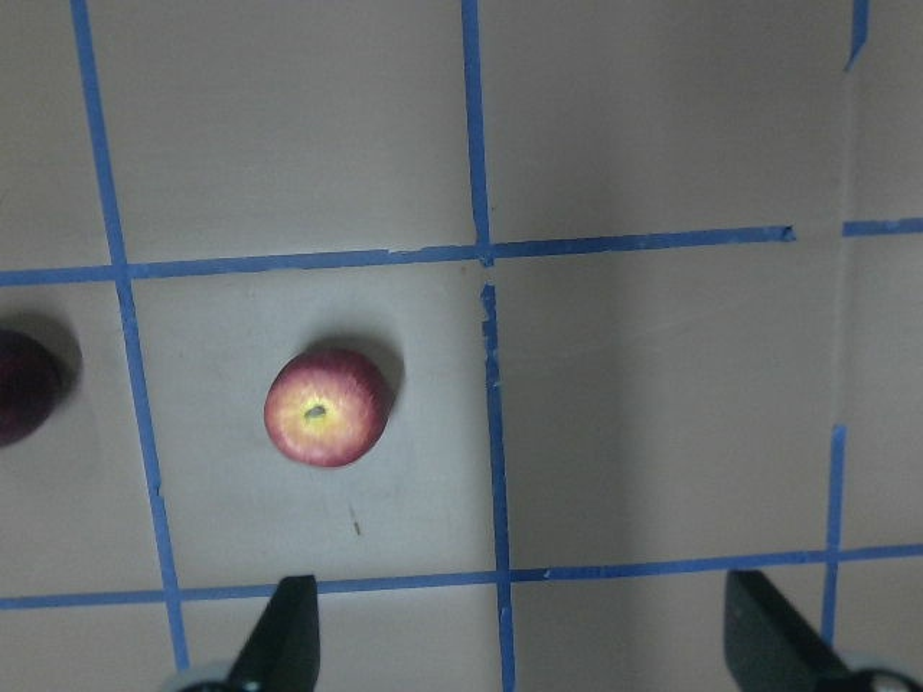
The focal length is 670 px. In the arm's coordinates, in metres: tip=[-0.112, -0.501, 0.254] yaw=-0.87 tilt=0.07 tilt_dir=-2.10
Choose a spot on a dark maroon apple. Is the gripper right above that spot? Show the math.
Dark maroon apple: at (31, 375)
Where the gripper would land: (475, 353)
Error right in the image ≈ -0.280 m
Error up in the image ≈ -0.001 m
Image right, in the arm's axes = (cos(yaw), sin(yaw)) = (cos(-0.87), sin(-0.87)) = (0.645, -0.764)
Image up, in the arm's axes = (-sin(yaw), cos(yaw)) = (0.764, 0.645)
Move = error right × image right + error up × image up = -0.280 × (0.645, -0.764) + (-0.001) × (0.764, 0.645) = (-0.181, 0.213) m
New position = tip + move = (-0.112, -0.501) + (-0.181, 0.213) = (-0.293, -0.288) m
Distance to move = √((-0.181)² + 0.213²) = 0.280 m
Lined up (within 0.02 m)? 0.280 ≥ 0.02, so no
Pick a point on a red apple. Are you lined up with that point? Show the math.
Red apple: at (328, 400)
Where the gripper would land: (475, 353)
Error right in the image ≈ -0.090 m
Error up in the image ≈ -0.015 m
Image right, in the arm's axes = (cos(yaw), sin(yaw)) = (cos(-0.87), sin(-0.87)) = (0.645, -0.764)
Image up, in the arm's axes = (-sin(yaw), cos(yaw)) = (0.764, 0.645)
Move = error right × image right + error up × image up = -0.090 × (0.645, -0.764) + (-0.015) × (0.764, 0.645) = (-0.070, 0.059) m
New position = tip + move = (-0.112, -0.501) + (-0.070, 0.059) = (-0.182, -0.442) m
Distance to move = √((-0.070)² + 0.059²) = 0.092 m
Lined up (within 0.02 m)? 0.092 ≥ 0.02, so no
